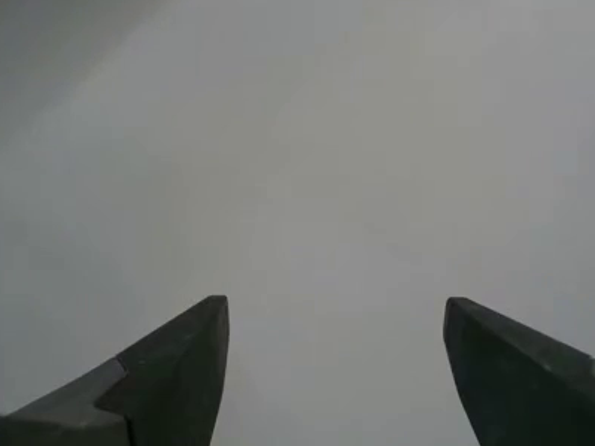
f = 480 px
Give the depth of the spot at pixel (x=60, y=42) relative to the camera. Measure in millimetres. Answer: Its depth is about 237 mm.
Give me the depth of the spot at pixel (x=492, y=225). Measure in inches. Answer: It's roughly 11.1 in from the lens.
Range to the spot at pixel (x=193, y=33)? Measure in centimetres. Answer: Estimated at 26.1 cm.
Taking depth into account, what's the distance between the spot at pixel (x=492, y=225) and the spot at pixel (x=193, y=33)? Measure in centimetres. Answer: I get 20.0 cm.
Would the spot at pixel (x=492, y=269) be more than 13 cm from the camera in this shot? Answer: yes
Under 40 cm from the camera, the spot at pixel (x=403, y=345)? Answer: yes
